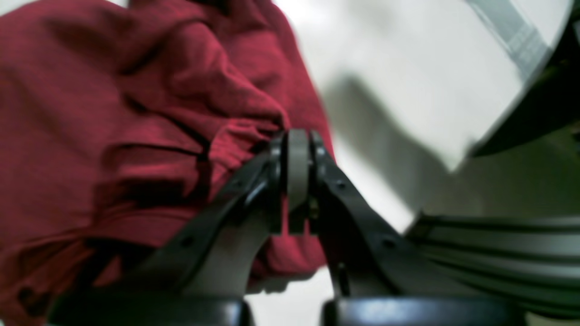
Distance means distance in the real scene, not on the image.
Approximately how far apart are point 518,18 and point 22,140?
1.568 feet

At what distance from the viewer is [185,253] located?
0.059 meters

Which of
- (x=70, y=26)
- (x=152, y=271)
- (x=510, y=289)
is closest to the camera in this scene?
(x=152, y=271)

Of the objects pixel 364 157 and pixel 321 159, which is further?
pixel 364 157

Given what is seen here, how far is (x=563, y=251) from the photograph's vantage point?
0.590 feet

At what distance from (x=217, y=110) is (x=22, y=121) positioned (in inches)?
4.05

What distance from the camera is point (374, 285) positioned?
0.189 feet

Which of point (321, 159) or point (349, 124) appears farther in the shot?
point (349, 124)

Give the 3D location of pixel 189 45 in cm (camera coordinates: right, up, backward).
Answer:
(-6.1, 7.0, -14.2)

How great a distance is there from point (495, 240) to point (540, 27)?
0.283 m

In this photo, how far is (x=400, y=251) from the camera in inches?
2.38

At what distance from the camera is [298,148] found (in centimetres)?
10.2

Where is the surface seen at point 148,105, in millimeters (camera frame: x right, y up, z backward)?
(-88, 36, -148)

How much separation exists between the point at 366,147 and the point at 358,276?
0.158 metres

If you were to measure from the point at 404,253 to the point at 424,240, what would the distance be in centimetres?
27.8

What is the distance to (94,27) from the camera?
0.467ft

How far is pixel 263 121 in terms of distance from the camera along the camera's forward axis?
0.150 m

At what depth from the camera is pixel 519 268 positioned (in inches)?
7.76

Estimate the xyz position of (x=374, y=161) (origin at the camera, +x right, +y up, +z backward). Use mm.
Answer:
(69, 3, -211)

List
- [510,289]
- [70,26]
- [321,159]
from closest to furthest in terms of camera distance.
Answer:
1. [321,159]
2. [70,26]
3. [510,289]

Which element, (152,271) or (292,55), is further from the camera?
(292,55)

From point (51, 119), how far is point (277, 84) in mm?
131

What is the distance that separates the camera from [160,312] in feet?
0.121
